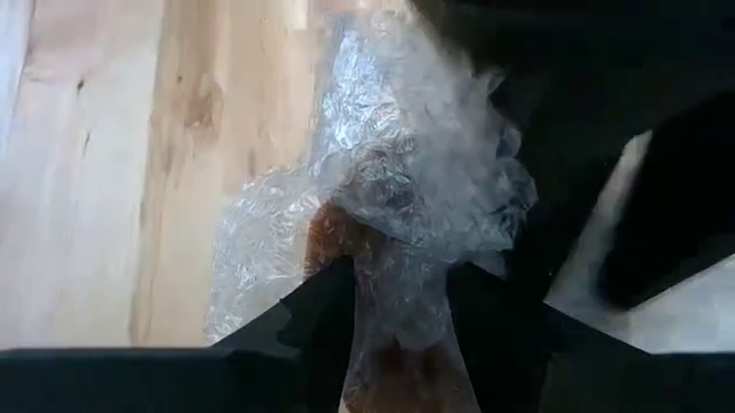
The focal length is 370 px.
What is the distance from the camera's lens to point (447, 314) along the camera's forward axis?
0.340 feet

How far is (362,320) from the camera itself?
105mm

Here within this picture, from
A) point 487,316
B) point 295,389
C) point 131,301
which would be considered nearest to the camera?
point 295,389

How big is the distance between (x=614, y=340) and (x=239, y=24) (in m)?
0.225

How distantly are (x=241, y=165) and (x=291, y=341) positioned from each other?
14.4 centimetres

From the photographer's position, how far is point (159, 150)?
191 millimetres

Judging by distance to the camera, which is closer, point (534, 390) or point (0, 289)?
point (534, 390)

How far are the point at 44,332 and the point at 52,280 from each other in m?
0.024

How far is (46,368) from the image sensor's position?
0.034m

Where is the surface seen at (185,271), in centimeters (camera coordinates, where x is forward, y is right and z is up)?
(17.6, -8.8, -2.9)

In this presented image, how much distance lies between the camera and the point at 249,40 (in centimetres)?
20.5

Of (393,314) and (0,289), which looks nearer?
(393,314)

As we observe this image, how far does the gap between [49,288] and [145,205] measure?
5.8cm

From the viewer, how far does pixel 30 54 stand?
0.210 meters

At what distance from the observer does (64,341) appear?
6.71 inches

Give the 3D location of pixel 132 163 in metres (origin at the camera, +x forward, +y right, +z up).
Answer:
(0.190, -0.123, 0.024)

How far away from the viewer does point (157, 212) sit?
18.3cm
